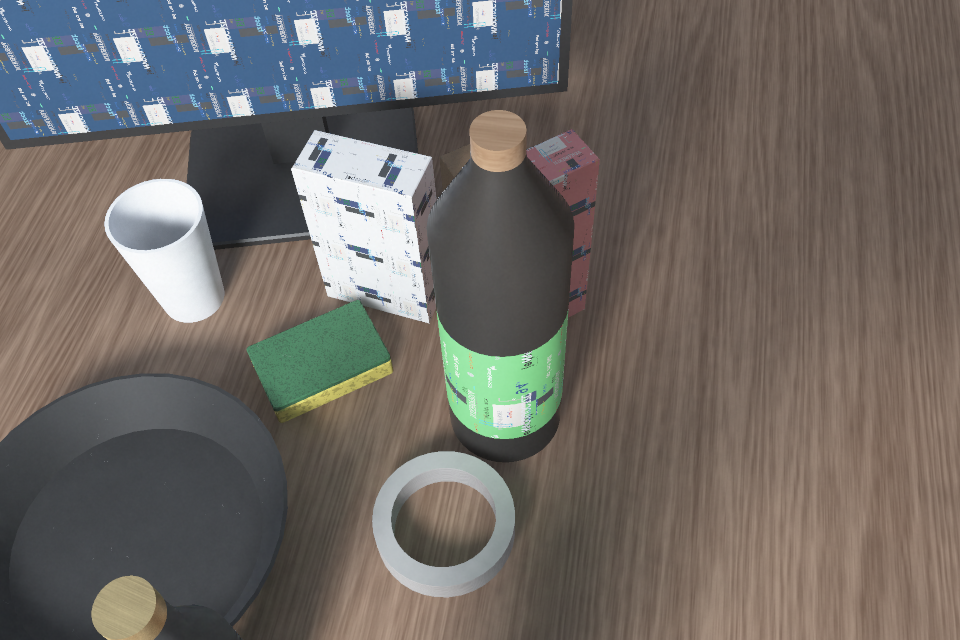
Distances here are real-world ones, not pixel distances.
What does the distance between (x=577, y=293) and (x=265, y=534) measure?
1.016ft

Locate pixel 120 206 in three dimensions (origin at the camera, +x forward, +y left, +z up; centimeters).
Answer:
(75.5, 28.5, 9.0)

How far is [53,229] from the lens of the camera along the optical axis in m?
0.883

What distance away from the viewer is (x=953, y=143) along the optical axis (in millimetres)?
904

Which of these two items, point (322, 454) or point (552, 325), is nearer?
point (552, 325)

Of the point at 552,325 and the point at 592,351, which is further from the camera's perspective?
the point at 592,351

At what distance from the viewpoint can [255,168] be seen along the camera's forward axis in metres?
0.903

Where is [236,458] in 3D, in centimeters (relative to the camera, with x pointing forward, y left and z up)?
(74.1, 18.9, -10.8)

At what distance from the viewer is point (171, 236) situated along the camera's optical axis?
0.806 metres

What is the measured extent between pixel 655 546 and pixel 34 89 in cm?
61.9

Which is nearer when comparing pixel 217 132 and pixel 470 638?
pixel 470 638

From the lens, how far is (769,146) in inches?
35.82

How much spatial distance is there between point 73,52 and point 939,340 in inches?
29.17

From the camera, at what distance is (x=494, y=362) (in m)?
0.613

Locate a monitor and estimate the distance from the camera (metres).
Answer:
[265, 81], 0.810 metres

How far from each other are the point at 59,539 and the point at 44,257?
0.925 ft

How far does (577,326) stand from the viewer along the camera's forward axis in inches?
31.61

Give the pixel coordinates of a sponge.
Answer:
(320,360)

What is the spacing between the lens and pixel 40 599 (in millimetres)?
683
